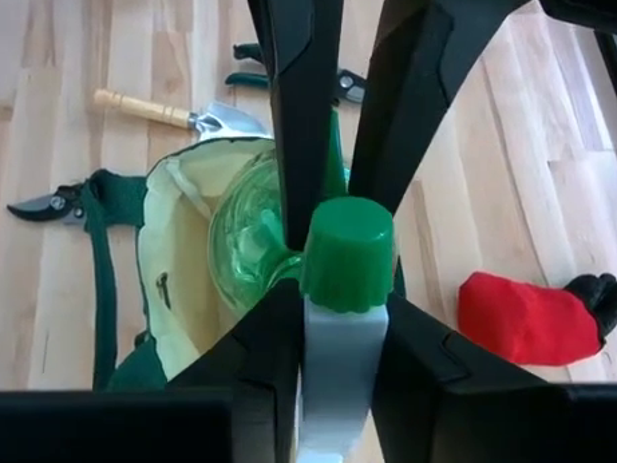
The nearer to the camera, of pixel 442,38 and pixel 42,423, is pixel 42,423.
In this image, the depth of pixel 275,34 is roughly 8.1 cm.
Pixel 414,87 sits 8.7 cm from the camera.
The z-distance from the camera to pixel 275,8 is 7.9 cm.
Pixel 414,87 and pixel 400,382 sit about 5.6 cm from each other.
